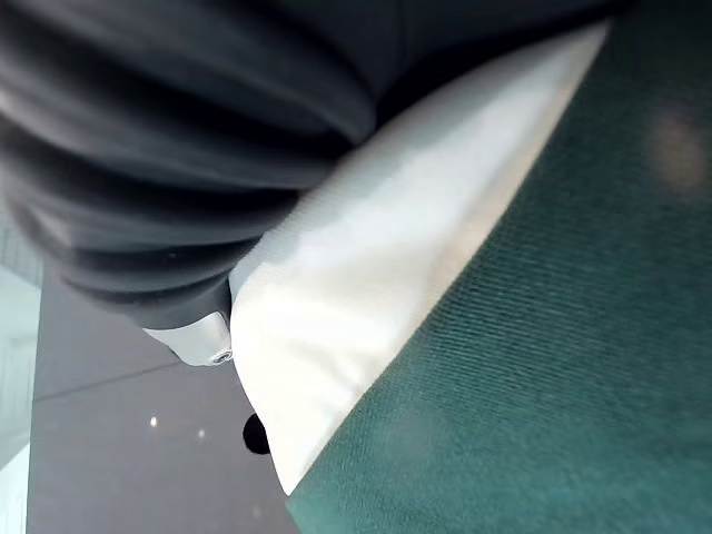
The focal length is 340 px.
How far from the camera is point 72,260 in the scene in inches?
2.49

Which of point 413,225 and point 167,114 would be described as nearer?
point 167,114

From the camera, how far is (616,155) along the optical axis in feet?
0.183

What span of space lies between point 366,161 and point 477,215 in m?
0.025

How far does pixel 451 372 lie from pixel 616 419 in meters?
0.028

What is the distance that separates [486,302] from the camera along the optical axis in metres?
0.064

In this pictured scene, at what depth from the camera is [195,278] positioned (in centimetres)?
7.3

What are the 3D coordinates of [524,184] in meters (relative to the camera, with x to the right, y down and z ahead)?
(0.032, -0.017, 0.061)

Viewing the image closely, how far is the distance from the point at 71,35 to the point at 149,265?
0.039 metres

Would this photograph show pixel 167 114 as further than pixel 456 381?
No

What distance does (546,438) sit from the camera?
0.063 meters

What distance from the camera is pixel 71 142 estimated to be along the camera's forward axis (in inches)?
1.86

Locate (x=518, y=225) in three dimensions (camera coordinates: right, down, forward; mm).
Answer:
(31, -10, 62)

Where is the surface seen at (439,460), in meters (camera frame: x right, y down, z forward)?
(0.020, 0.039, 0.072)

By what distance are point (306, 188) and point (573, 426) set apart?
69mm

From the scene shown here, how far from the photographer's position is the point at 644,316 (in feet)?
0.184

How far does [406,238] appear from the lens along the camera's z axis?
2.73 inches

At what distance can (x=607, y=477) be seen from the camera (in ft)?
0.194

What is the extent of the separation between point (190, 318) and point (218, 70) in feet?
0.229
